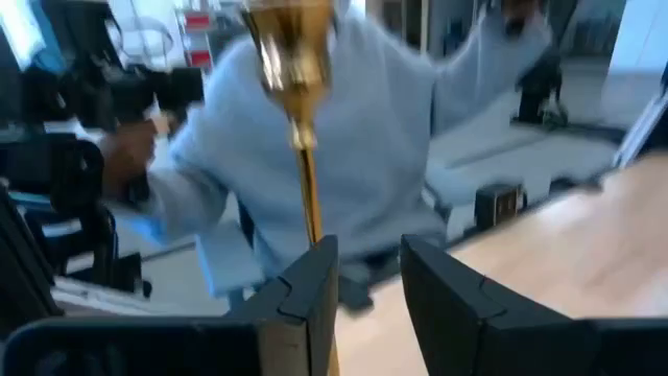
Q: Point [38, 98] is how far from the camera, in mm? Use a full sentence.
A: The depth of point [38, 98] is 311 mm.
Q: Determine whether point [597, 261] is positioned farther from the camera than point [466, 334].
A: yes
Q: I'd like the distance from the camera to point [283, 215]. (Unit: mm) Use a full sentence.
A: The z-distance from the camera to point [283, 215] is 626 mm.
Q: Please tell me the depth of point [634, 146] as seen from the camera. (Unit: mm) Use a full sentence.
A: From the lens, point [634, 146] is about 575 mm away.
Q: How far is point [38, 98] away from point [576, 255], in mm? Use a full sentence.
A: Point [576, 255] lies at a distance from point [38, 98] of about 573 mm.
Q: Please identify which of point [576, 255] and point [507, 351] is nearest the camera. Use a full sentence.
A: Checking point [576, 255] against point [507, 351], the one with less depth is point [507, 351].
